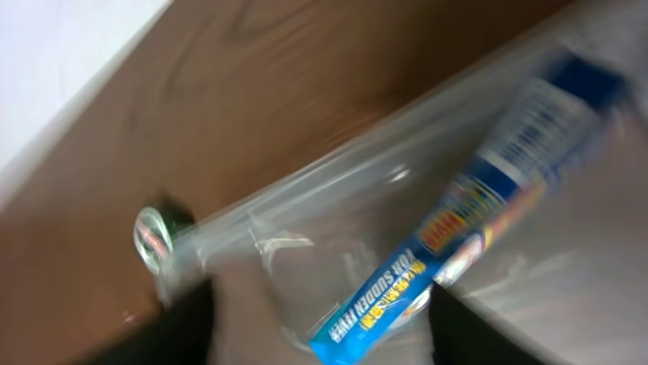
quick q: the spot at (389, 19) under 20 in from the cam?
Yes

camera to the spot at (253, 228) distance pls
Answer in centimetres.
32.0 cm

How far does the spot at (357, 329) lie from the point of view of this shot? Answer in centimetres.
15.2 cm

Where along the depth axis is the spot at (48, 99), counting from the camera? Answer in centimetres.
47.8 cm

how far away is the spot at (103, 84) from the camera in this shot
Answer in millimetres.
460 mm

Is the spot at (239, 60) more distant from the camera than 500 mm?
No

